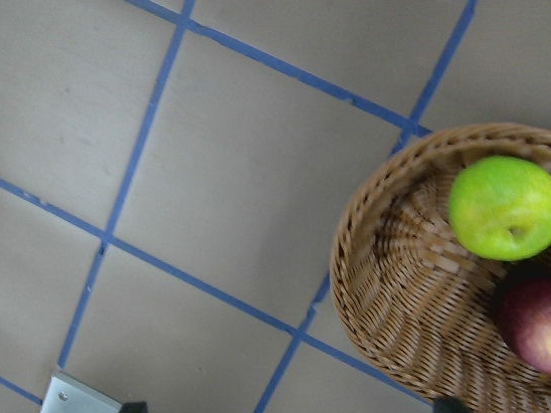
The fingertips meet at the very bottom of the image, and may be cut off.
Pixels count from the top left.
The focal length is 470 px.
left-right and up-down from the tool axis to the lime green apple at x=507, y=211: 7 inches right; 2 inches up.
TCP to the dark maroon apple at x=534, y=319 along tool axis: 9 inches.
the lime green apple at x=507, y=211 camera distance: 14 inches.
